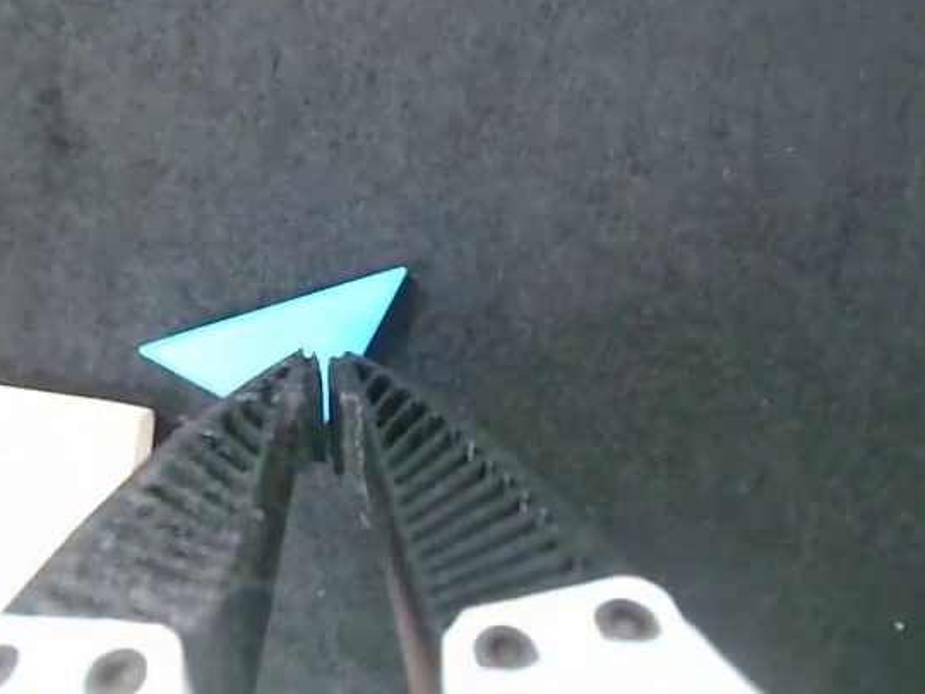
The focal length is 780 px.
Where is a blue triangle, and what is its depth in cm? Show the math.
Pixel: (285, 331)
Endpoints: (181, 378), (408, 307)
Apparent size = sqrt((408 - 181)^2 + (378 - 307)^2) = 238 px
Real size ≈ 4.2 cm
Distance = focal length * real size / apparent size = 780 * 4.2 / 238 = 13.8 cm
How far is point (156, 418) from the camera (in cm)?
14.2
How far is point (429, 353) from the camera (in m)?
0.140
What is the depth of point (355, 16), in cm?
14.0
